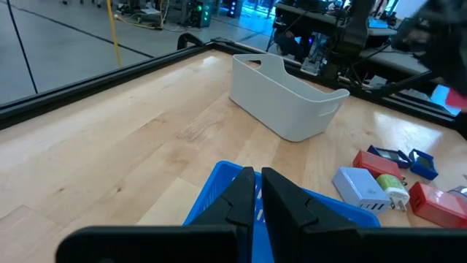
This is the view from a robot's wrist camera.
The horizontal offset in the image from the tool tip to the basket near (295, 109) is 3.3 in right.
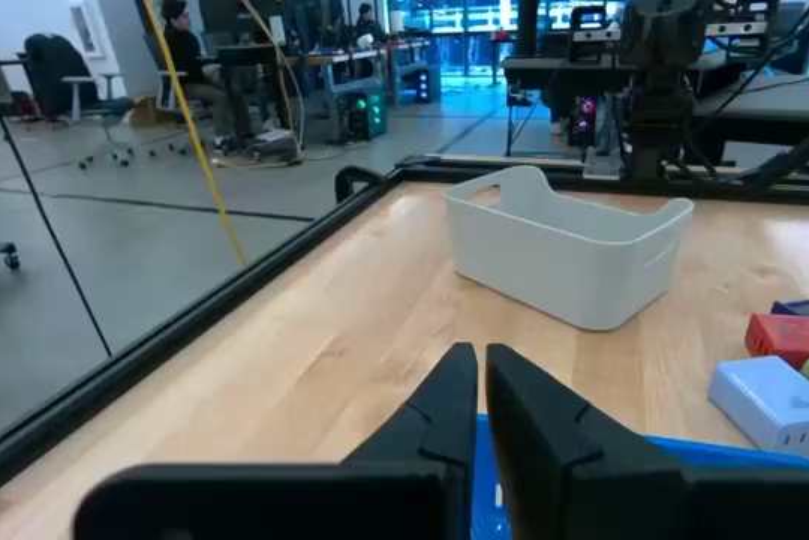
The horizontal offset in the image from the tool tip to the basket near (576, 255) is 4.0 in right.
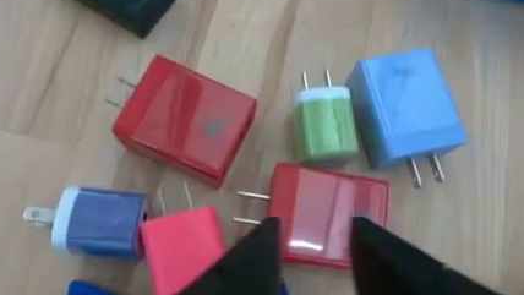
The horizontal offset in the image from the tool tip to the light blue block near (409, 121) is 2.2 in right.
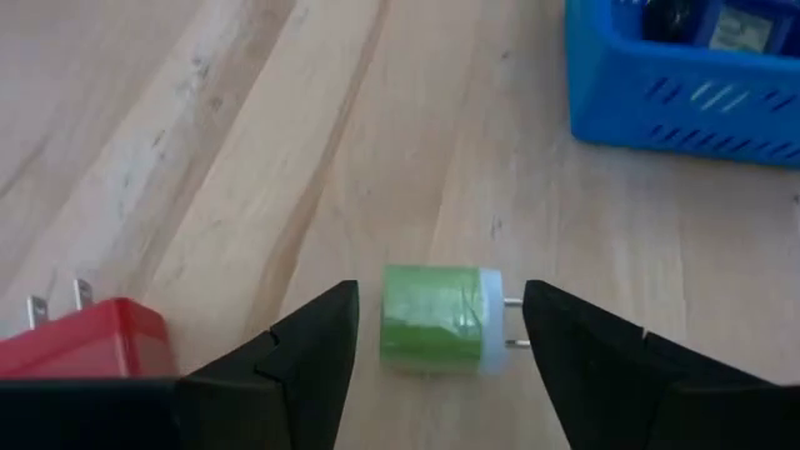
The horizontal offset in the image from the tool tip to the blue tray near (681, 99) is 3.3 in right.
